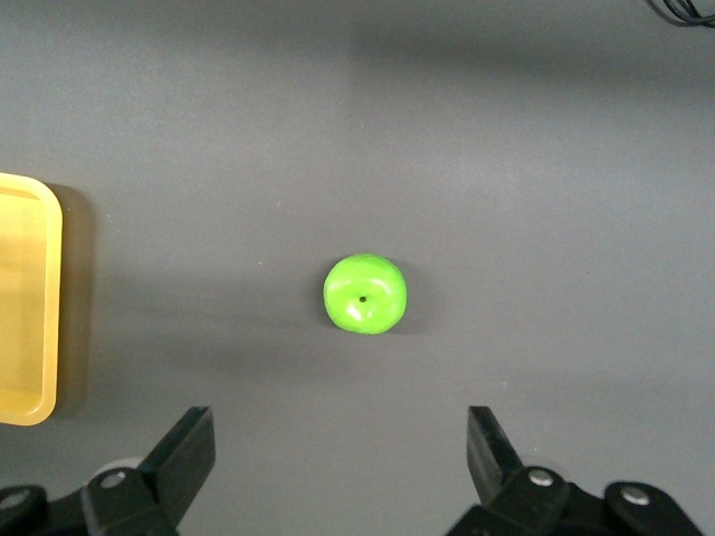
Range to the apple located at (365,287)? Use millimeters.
approx. 379 millimeters
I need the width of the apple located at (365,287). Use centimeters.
approx. 7.5 centimeters
